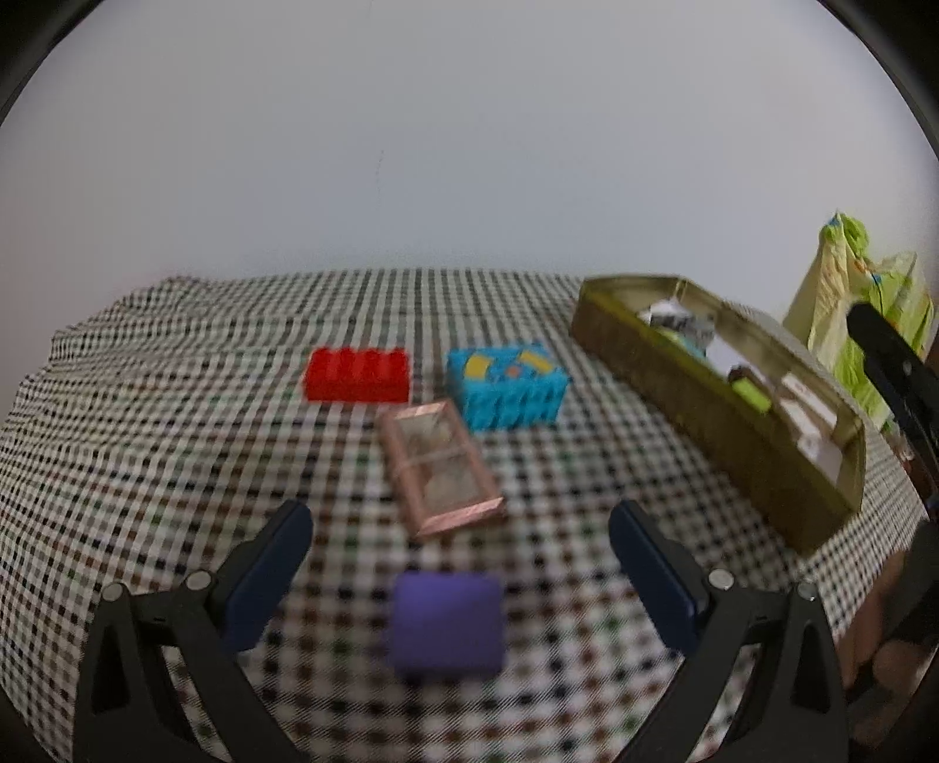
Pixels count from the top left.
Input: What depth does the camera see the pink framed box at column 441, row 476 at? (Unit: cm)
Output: Around 15.6 centimetres
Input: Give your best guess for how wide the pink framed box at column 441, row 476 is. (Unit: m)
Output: Around 0.043 metres
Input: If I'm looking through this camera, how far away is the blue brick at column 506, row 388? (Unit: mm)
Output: Around 188 millimetres
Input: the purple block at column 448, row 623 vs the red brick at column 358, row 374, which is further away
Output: The red brick
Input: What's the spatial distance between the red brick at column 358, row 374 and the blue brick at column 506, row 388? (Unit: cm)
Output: Around 8.3 centimetres
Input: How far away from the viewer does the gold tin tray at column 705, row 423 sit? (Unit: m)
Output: Around 0.195 metres
